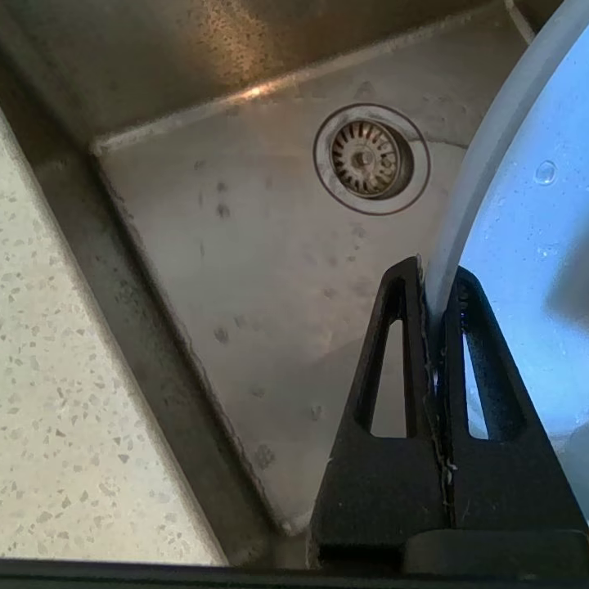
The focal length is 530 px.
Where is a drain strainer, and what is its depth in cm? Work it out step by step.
Position in the image: (371, 152)
Edges: (315, 145), (427, 173)
Size in pixels = sqrt((427 - 315)^2 + (173 - 145)^2) = 115 px
Real size ≈ 11.8 cm
Depth = focal length * real size / size in pixels = 530 * 11.8 / 115 = 54.4 cm
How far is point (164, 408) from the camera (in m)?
0.28
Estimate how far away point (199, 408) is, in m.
0.42
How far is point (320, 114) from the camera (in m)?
0.53
